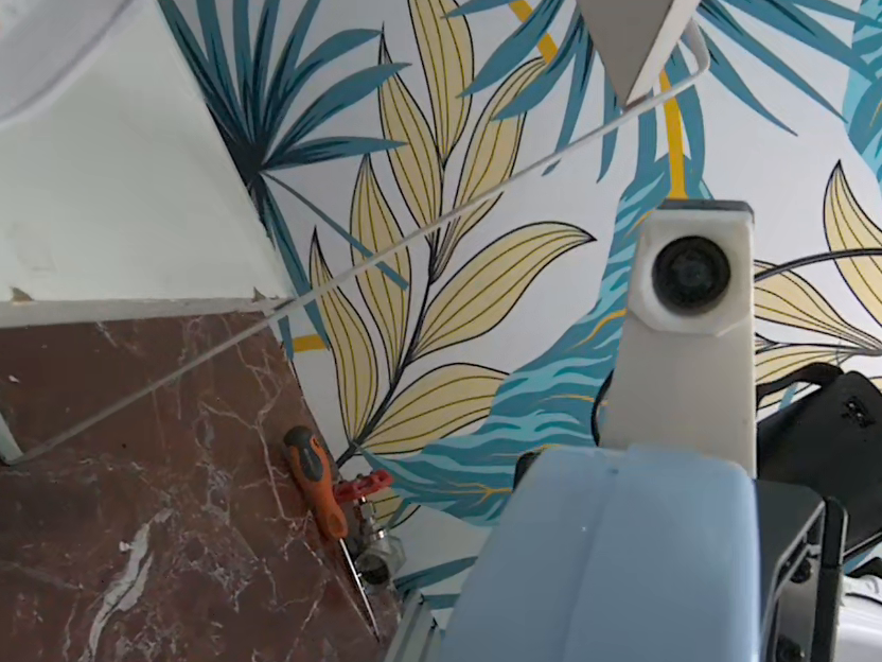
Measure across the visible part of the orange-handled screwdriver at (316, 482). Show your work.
Actual size ≈ 10.2 cm
Edge pixels: (298, 425), (336, 540)
Size in pixels = √((336 − 298)² + (540 − 425)²) = 121 px
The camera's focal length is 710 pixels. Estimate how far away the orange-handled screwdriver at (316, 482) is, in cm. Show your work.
Depth = focal length × actual size ÷ size in pixels = 710 × 10.2 ÷ 121 = 59.9 cm
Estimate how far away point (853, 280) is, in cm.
70.0
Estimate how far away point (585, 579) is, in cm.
10.1
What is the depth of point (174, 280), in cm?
22.2
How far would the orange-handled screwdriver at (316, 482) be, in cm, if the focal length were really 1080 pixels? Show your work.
Depth = focal length × actual size ÷ size in pixels = 1080 × 10.2 ÷ 121 = 91.0 cm
